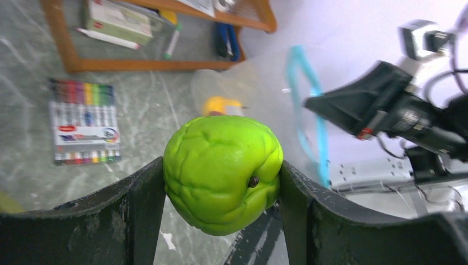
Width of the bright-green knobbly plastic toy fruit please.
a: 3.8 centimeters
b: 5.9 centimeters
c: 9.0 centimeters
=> b
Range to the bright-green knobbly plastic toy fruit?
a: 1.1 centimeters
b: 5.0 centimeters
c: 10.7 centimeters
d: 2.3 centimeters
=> c
